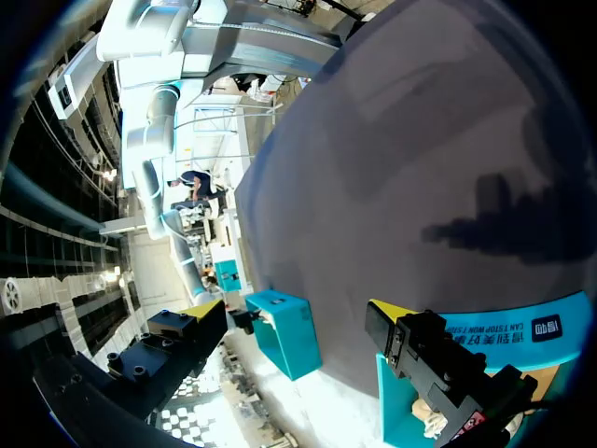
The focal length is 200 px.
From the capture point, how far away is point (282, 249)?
76.3 centimetres

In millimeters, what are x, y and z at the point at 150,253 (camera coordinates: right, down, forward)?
(-4908, 838, 5250)

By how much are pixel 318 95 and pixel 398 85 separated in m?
0.251

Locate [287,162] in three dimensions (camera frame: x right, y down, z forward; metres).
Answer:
(-0.032, -0.220, 0.639)

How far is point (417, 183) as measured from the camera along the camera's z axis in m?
0.289

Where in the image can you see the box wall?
(522, 341)

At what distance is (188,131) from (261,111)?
153.9 centimetres

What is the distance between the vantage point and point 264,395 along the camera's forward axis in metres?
5.693

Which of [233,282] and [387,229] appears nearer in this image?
[387,229]

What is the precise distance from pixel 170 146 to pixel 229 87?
2856mm

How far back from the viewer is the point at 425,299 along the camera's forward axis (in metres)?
0.293

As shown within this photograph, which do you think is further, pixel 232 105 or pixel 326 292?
pixel 232 105

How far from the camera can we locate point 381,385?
0.227m

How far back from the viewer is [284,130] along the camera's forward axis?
24.84 inches

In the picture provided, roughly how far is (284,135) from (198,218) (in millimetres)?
4470

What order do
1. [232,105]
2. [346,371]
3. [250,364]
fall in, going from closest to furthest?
[346,371]
[232,105]
[250,364]

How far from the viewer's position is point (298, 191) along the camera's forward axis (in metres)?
0.607

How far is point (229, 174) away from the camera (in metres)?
3.666
